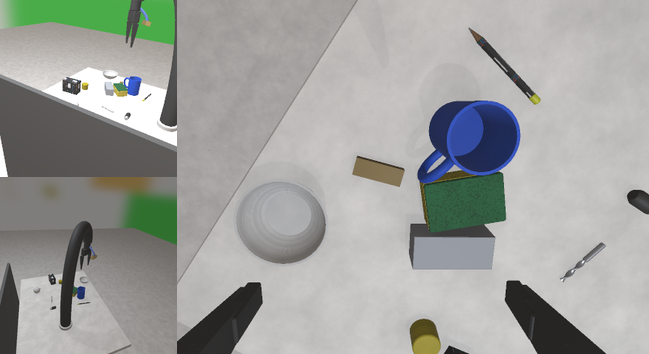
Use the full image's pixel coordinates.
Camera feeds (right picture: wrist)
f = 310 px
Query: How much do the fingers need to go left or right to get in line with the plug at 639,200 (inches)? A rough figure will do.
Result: 12 in to the right.
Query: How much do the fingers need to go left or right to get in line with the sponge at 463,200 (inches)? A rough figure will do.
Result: 3 in to the right.
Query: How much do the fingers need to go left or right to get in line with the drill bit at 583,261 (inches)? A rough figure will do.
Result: 10 in to the right.
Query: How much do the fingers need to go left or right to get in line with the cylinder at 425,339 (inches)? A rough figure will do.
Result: 2 in to the right.
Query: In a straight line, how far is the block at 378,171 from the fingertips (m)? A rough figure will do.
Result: 0.24 m.
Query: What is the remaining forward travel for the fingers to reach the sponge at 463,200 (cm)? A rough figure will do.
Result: 21 cm.
